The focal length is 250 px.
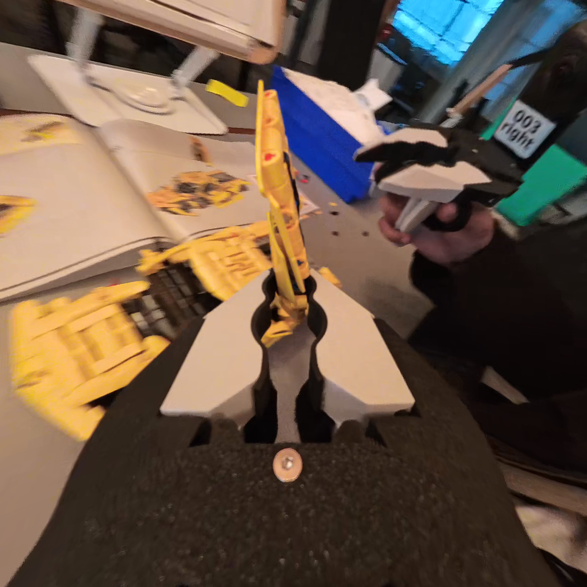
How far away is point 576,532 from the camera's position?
0.20 metres

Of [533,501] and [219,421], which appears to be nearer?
[219,421]

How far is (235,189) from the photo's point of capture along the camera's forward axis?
1.198ft

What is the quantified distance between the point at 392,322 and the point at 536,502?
211 mm

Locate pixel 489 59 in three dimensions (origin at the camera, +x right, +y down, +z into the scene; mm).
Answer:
(3752, -4491, 4726)

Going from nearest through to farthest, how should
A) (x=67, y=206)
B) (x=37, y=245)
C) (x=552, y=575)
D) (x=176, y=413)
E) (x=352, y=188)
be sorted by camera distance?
1. (x=552, y=575)
2. (x=176, y=413)
3. (x=37, y=245)
4. (x=67, y=206)
5. (x=352, y=188)

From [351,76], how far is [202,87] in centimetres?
107.5

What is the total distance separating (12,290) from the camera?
17.9 centimetres

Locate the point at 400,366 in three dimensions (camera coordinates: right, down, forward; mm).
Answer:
(33, 22, 76)

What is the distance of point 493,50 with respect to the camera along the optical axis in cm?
464.2

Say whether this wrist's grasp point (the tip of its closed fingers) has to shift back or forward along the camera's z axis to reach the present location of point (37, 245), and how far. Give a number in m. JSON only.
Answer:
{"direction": "forward", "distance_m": 0.047}

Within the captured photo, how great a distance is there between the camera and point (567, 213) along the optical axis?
4.45 meters

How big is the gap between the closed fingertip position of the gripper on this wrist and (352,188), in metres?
0.39

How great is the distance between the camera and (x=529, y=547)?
0.141 feet

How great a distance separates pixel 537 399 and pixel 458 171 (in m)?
0.29

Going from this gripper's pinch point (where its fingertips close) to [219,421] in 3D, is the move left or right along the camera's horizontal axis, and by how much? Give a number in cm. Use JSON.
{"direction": "left", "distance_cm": 1.8}

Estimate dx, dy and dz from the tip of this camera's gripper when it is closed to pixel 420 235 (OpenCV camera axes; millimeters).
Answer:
(138, -49, 116)

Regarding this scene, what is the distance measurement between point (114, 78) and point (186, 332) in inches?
20.48

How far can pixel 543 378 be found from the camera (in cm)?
27.7

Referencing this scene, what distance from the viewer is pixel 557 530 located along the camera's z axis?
0.20 meters

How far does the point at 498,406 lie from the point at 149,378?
0.36m

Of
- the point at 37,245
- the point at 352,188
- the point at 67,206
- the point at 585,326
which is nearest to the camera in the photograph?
the point at 37,245

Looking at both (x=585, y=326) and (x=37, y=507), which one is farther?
(x=585, y=326)

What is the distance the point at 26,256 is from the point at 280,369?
22.7 cm

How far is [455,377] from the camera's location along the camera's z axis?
299mm

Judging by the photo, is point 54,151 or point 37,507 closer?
point 37,507

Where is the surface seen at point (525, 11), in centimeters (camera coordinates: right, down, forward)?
(402.0, -488.3, 426.4)
